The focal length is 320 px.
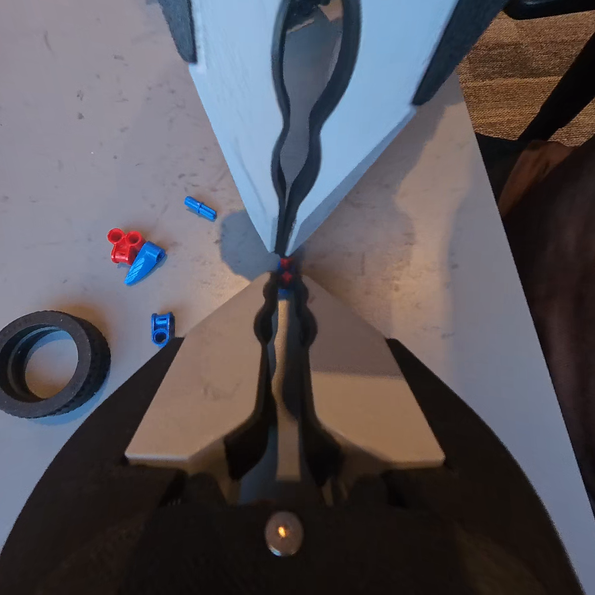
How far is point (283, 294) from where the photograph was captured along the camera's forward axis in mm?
153

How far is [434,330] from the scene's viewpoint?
0.503 ft

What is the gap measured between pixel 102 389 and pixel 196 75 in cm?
12.5

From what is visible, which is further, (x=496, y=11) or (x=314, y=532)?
(x=496, y=11)

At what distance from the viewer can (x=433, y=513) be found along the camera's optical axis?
5.5 centimetres

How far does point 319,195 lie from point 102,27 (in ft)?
0.627

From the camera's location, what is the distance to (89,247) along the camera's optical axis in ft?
0.501

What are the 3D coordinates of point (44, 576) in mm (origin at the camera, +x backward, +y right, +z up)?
(-46, -38, -42)

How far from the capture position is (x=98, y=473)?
59mm

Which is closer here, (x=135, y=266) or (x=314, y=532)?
(x=314, y=532)

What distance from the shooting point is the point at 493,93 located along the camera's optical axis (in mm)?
1064

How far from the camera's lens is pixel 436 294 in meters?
0.158

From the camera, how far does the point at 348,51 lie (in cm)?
8.5

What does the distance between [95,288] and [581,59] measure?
49.2 centimetres

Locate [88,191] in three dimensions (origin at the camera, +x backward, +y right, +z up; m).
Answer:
(-0.160, -0.105, 0.053)

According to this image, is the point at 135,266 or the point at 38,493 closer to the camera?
the point at 38,493

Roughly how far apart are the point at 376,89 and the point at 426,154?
4.31 inches
